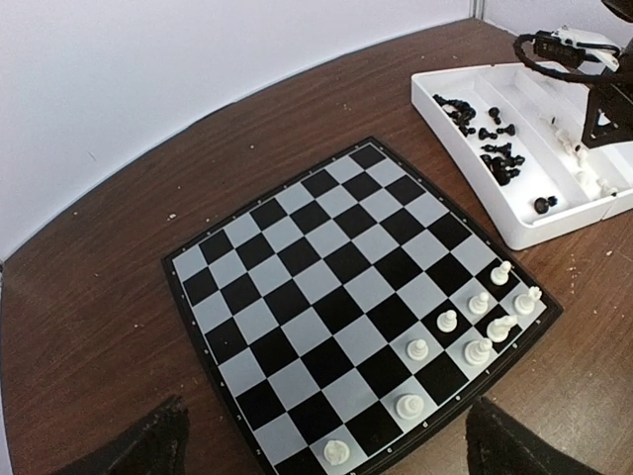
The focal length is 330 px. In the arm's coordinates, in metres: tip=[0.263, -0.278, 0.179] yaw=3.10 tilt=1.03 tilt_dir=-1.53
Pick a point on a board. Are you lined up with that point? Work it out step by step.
Board: pixel (304, 294)
Going straight down, the gripper lands at: (358, 435)
Gap right in the image ≈ -0.042 m
Gap up in the image ≈ 0.117 m
Image right, in the arm's axes = (cos(yaw), sin(yaw)) = (cos(3.10), sin(3.10)) = (-0.999, 0.042)
Image up, in the arm's axes = (-sin(yaw), cos(yaw)) = (-0.042, -0.999)
Move = gap right · image right + gap up · image up = -0.042 · (-0.999, 0.042) + 0.117 · (-0.042, -0.999) = (0.037, -0.119) m
Goal = tip + move = (0.263, -0.278) + (0.037, -0.119) = (0.300, -0.397) m
Length of the move = √(0.037² + (-0.119)²) = 0.125 m
Lined up (within 0.02 m)? 0.125 ≥ 0.02, so no
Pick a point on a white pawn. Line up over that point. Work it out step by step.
White pawn: pixel (526, 301)
Going straight down, the gripper lands at: (358, 435)
Gap right in the image ≈ 0.144 m
Gap up in the image ≈ 0.090 m
Image right, in the arm's axes = (cos(yaw), sin(yaw)) = (cos(3.10), sin(3.10)) = (-0.999, 0.042)
Image up, in the arm's axes = (-sin(yaw), cos(yaw)) = (-0.042, -0.999)
Move = gap right · image right + gap up · image up = 0.144 · (-0.999, 0.042) + 0.090 · (-0.042, -0.999) = (-0.148, -0.084) m
Goal = tip + move = (0.263, -0.278) + (-0.148, -0.084) = (0.115, -0.362) m
Length of the move = √((-0.148)² + (-0.084)²) = 0.170 m
Lined up already (within 0.02 m)? 0.170 ≥ 0.02, so no
